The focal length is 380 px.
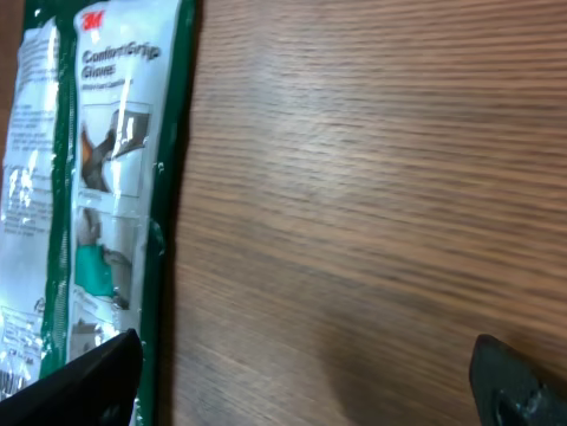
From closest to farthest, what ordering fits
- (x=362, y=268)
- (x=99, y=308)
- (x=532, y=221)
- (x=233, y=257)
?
(x=532, y=221)
(x=362, y=268)
(x=233, y=257)
(x=99, y=308)

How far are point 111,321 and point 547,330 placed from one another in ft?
0.53

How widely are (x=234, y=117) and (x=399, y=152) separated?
6.8 centimetres

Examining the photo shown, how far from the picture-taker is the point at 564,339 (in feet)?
0.29

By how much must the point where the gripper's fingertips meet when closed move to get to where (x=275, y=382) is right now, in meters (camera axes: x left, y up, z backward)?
(0.008, -0.027, -0.045)

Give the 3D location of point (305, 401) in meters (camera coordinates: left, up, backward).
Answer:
(-0.008, -0.065, -0.132)

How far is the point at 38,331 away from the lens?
209mm

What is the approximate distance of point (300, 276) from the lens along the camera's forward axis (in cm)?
13.3

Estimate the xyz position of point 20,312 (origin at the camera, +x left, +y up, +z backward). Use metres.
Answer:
(0.143, -0.055, -0.216)

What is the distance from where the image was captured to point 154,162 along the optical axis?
0.16 metres

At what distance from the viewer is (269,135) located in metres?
0.14

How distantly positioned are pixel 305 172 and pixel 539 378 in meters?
0.09

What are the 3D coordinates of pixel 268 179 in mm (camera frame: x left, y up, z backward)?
(5, 12, -141)

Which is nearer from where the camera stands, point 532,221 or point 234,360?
point 532,221

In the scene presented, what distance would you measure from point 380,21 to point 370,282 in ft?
0.27

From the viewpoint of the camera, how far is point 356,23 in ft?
0.40

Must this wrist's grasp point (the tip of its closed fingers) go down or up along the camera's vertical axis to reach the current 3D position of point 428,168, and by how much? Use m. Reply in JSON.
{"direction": "up", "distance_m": 0.047}

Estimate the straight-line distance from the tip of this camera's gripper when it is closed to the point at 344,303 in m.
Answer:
0.03

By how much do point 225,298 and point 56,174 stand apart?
0.12 meters

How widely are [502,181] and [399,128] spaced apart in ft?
0.11

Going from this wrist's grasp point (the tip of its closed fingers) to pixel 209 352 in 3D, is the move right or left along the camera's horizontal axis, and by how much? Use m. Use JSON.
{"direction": "left", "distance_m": 0.035}

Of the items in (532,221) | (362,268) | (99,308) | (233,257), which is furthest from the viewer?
(99,308)

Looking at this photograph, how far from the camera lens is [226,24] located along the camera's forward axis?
0.499 ft

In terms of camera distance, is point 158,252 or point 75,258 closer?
point 158,252

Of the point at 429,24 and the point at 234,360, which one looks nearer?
the point at 429,24

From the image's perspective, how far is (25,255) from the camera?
0.21m

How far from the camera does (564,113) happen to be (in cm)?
9.0
